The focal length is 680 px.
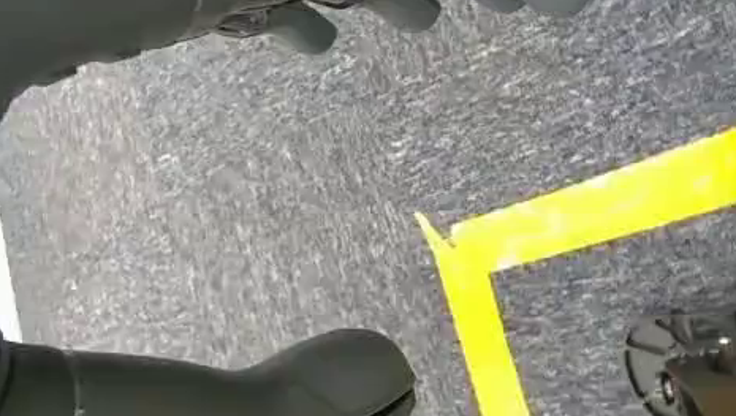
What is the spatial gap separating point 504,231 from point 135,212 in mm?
693

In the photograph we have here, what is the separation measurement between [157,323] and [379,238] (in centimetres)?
50.6

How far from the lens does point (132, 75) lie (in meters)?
1.12

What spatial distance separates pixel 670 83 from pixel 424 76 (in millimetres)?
266

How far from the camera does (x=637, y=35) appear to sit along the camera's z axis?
583 millimetres

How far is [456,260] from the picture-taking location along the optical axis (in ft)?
2.42

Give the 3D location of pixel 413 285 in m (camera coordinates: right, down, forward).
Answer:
(0.054, 0.088, 0.784)

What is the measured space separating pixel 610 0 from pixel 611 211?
0.19m

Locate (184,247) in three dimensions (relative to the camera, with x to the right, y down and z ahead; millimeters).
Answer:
(-281, 60, 1071)

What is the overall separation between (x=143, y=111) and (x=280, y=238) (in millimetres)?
366

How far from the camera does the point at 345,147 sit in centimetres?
82.9

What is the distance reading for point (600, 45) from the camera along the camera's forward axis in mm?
606

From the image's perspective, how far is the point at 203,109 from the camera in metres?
1.01

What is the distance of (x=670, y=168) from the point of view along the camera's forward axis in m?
0.58

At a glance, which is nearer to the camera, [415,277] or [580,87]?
[580,87]

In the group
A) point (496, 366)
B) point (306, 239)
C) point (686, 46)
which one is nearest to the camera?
point (686, 46)

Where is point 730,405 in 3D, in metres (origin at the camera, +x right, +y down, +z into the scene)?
(0.202, 0.110, 0.370)

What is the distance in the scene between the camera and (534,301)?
684mm

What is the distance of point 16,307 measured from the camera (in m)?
1.47

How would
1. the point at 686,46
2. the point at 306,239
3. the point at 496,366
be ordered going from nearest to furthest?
the point at 686,46, the point at 496,366, the point at 306,239

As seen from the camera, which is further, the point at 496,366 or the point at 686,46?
the point at 496,366

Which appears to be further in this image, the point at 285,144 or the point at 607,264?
the point at 285,144

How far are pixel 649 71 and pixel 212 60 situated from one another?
0.63m
